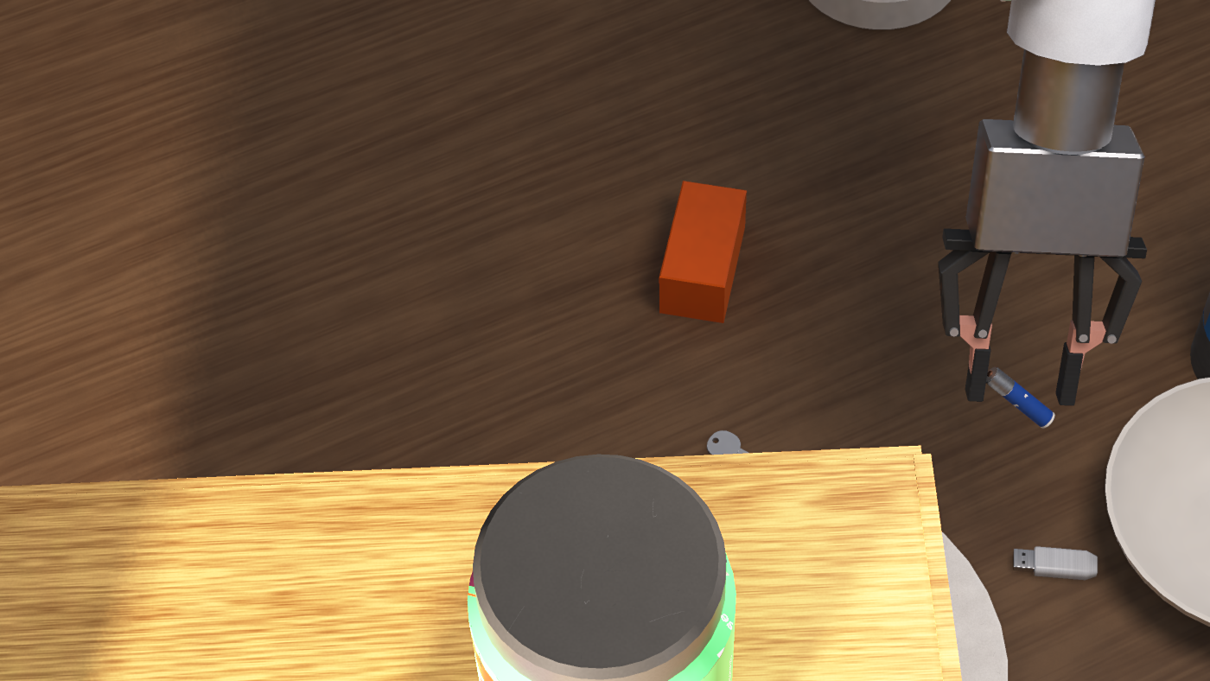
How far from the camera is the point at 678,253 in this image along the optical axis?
4.463 ft

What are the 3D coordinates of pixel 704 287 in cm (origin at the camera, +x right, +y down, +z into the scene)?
(6.1, -3.3, 135.0)

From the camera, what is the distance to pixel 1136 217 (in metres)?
1.416

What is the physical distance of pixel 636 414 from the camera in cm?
134.4

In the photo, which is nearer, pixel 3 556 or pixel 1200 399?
pixel 3 556

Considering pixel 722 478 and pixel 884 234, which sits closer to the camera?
pixel 722 478

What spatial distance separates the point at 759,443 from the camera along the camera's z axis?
52.34 inches

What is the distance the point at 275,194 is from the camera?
1.446 meters

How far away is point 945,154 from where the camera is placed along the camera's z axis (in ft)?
4.756

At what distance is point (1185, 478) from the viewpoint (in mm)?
1302

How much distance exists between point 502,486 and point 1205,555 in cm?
68.7

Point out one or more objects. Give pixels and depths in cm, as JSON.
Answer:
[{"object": "USB stick", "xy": [1056, 563], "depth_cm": 126.8}, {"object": "block", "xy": [703, 251], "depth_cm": 136.1}]

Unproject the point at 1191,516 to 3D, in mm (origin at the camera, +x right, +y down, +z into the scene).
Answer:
(344, 103, 1289)

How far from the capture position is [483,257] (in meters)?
1.413

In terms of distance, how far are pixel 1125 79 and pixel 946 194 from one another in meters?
0.159

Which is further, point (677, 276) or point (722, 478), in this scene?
point (677, 276)

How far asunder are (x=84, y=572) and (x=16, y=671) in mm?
38

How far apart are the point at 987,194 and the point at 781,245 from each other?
32.1cm
